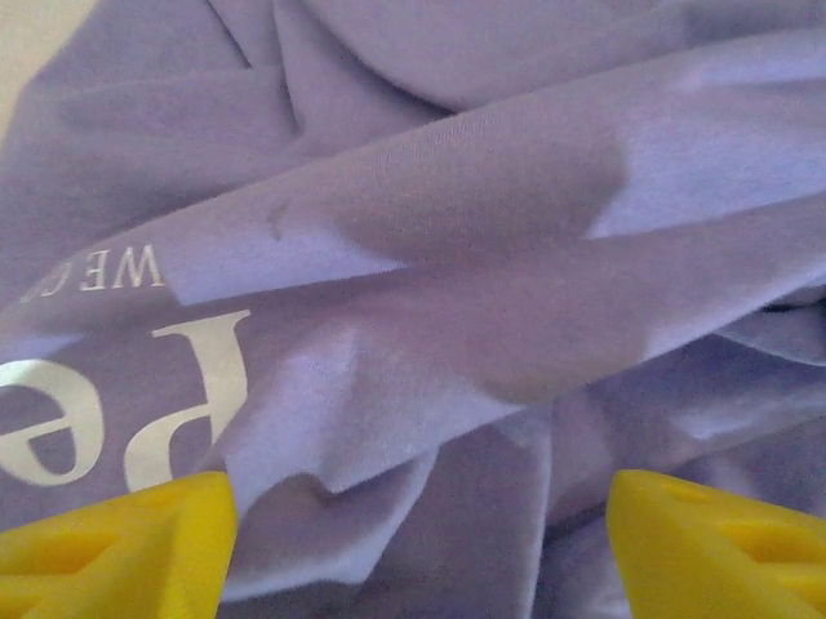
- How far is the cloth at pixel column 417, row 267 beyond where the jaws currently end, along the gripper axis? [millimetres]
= 33
